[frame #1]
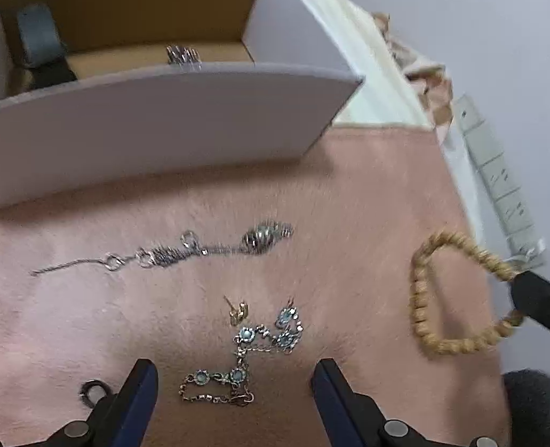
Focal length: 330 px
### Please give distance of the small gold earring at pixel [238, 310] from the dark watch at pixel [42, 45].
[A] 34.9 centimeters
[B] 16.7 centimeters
B

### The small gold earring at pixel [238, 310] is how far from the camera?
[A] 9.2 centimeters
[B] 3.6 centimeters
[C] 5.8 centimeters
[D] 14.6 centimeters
D

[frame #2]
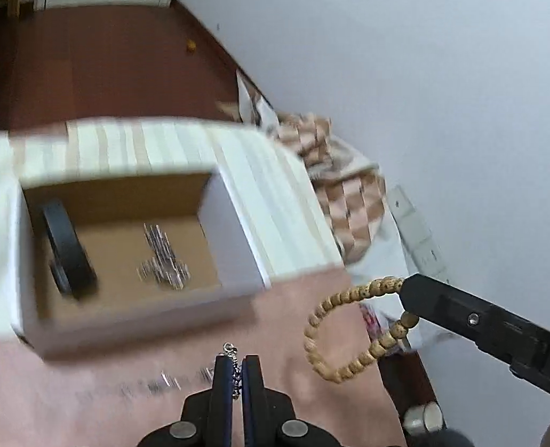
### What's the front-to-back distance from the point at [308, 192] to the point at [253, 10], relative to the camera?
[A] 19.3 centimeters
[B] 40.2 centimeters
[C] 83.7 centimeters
C

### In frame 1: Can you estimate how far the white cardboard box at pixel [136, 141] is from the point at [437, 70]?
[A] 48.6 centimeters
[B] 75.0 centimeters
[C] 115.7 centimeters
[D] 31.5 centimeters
B

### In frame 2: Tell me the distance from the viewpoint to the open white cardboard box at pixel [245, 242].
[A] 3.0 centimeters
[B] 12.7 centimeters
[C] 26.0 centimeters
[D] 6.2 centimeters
C

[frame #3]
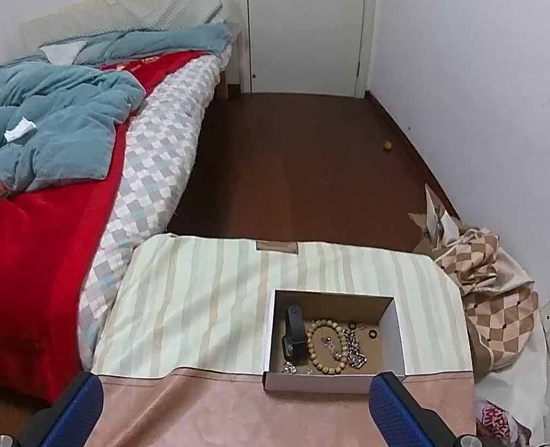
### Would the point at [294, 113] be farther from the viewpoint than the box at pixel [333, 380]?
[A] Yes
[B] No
A

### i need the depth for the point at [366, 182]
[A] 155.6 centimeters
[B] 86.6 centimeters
A

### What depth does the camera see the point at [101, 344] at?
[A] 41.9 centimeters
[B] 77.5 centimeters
A

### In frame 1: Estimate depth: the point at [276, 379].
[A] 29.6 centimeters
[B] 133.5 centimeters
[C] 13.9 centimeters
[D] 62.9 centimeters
C

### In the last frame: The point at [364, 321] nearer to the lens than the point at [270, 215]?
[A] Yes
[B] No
A

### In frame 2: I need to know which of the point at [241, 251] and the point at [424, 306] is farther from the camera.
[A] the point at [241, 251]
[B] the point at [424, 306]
A

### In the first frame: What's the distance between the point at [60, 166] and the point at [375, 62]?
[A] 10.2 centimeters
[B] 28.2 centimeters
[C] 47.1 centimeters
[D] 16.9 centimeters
B

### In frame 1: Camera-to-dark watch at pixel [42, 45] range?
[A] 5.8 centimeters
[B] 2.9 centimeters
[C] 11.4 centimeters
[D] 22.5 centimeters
C

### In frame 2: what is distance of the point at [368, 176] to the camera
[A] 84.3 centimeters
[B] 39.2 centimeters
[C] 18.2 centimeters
A

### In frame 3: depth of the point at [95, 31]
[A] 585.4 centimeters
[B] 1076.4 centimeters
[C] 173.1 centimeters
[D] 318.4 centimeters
C

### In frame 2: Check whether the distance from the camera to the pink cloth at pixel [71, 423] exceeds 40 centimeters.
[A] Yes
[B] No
B

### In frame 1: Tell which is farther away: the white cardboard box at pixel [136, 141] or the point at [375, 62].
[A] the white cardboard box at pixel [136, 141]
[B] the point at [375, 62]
B

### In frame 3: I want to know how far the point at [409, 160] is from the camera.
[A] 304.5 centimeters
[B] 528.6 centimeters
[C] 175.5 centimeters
C

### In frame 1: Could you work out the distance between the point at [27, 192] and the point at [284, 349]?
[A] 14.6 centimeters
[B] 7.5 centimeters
A

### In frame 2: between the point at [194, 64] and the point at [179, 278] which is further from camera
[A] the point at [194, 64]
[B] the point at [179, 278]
A

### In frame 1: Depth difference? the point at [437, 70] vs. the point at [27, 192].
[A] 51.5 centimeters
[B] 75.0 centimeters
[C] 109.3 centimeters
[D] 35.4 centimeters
A

